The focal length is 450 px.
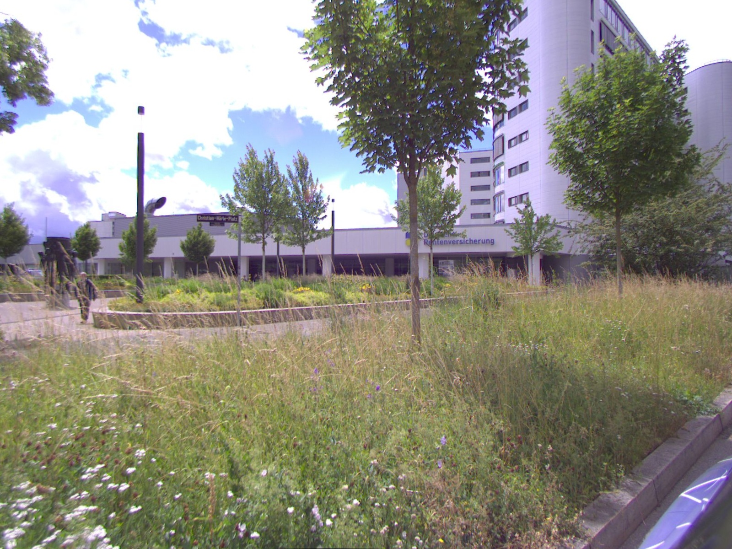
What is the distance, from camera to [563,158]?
12.5 meters

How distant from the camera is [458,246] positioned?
140 ft

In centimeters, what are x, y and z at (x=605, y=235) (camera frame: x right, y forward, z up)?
(1021, 2029, 162)

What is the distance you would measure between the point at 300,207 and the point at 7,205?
73.3 ft

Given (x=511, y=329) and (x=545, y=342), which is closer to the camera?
(x=545, y=342)

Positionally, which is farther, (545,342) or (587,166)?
(587,166)

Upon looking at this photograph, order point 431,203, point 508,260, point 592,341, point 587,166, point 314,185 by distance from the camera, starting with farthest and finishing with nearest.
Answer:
point 508,260, point 314,185, point 431,203, point 587,166, point 592,341

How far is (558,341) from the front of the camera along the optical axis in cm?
708

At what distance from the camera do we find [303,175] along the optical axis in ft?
75.3

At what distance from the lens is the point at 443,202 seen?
21.5 m

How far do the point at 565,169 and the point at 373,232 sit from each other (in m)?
32.2

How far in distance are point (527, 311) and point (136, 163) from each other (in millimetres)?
11475

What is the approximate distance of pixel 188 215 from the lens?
196 feet

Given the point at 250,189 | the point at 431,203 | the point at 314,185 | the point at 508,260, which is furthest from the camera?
the point at 508,260

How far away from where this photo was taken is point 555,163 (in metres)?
12.9

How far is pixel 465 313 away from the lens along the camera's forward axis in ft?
26.5

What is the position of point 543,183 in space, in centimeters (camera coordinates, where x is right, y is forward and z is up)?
(1813, 4821, 905)

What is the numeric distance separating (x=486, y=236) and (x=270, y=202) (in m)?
27.4

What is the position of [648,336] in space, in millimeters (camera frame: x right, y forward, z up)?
(4263, 7260, -905)

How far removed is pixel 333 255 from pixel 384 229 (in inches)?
247

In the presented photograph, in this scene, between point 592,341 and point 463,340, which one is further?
point 463,340

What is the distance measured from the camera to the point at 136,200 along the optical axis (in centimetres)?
1290

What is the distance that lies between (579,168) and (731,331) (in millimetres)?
5402
